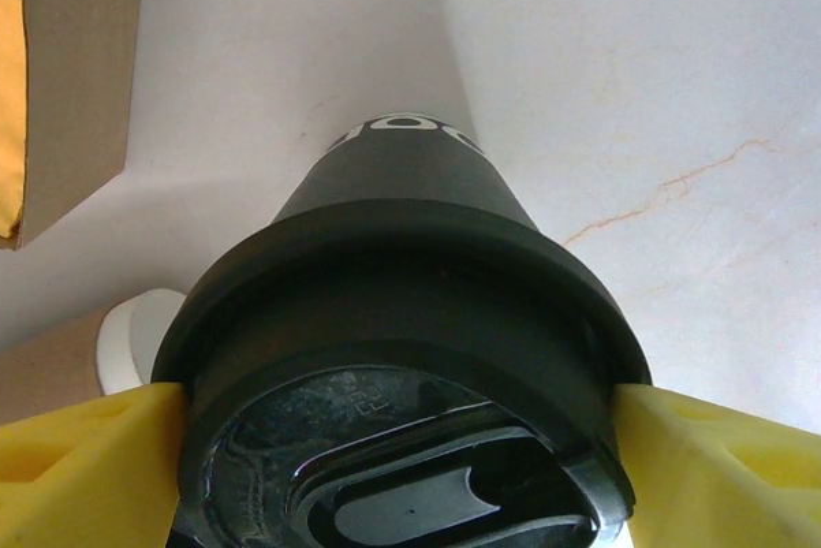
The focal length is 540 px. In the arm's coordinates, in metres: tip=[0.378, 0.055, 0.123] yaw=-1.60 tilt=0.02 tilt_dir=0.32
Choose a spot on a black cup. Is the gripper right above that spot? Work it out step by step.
Black cup: pixel (402, 187)
Spot straight below the gripper: (399, 412)
Gap right in the image ≈ 0.000 m
Gap up in the image ≈ 0.035 m
Image right, in the arm's axes = (cos(yaw), sin(yaw)) = (cos(-1.60), sin(-1.60)) = (-0.029, -1.000)
Image up, in the arm's axes = (-sin(yaw), cos(yaw)) = (1.000, -0.029)
Move = gap right · image right + gap up · image up = 0.000 · (-0.029, -1.000) + 0.035 · (1.000, -0.029) = (0.035, -0.001) m
New position = tip + move = (0.378, 0.055) + (0.035, -0.001) = (0.413, 0.054) m
Distance to move = √(0.035² + (-0.001)²) = 0.035 m
Lined up (within 0.02 m)? 0.035 ≥ 0.02, so no
